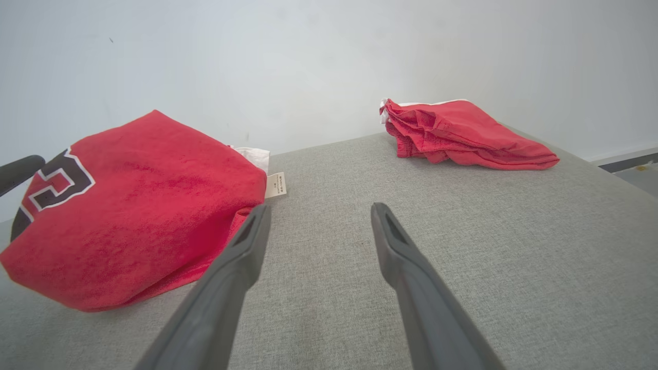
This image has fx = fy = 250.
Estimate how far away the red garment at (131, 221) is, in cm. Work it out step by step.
Actual size: about 16.9 cm
Edges: (87, 311), (181, 124)
Apparent size = sqrt((181 - 87)^2 + (311 - 124)^2) = 209 px
Depth = focal length * actual size / apparent size = 250 * 16.9 / 209 = 20.2 cm
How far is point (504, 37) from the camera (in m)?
0.509
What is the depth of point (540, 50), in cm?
52.4
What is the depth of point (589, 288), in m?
0.156
